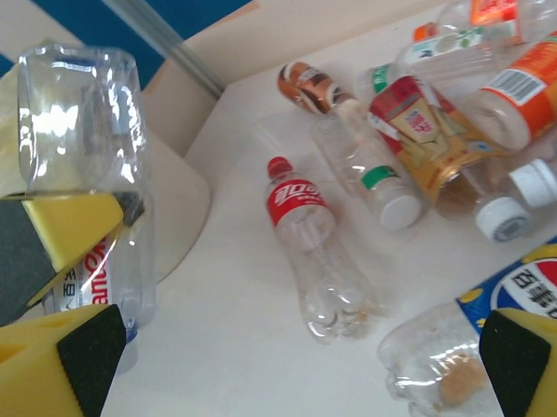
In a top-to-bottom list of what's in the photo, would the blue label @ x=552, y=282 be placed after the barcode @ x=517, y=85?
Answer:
Yes
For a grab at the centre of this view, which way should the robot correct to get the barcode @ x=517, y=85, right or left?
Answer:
Right
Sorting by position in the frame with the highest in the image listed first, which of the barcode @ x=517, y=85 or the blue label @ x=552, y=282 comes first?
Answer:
The barcode
